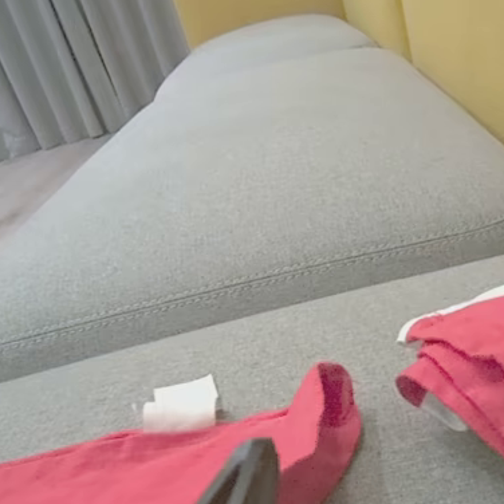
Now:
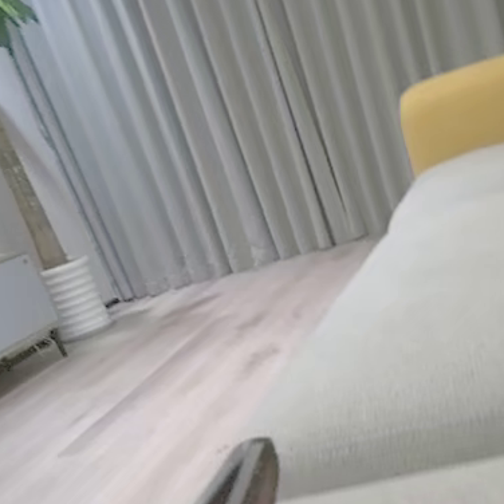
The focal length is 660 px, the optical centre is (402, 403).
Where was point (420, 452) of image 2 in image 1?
[142, 333]
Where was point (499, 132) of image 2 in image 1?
[281, 6]
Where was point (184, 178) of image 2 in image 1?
out of view
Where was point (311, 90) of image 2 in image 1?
out of view
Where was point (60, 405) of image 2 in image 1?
out of view
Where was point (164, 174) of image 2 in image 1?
out of view
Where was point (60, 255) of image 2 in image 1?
out of view
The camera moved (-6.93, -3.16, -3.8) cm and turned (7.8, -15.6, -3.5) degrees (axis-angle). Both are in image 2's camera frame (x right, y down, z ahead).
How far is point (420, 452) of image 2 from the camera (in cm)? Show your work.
Same point in image 1: (142, 333)
Lens distortion: small
Without the rotation = (142, 333) rotated by (-7.8, 15.6, 3.5) degrees = (337, 416)
Disparity in x = 337 - 420 = -83 px
Pixels from centre = 337 - 402 = -65 px
Depth = (focal length * move right - pixels from centre * move ahead) / disparity = (660 * (-6.93) - (-65) * (-3.8)) / (-83) = (-4573.8 - 247) / (-83) = -4820.8 / (-83) = 58.1 cm
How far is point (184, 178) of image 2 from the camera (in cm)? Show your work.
Same point in image 1: out of view, so can't triangulate
Depth by eye: about 366.9 cm
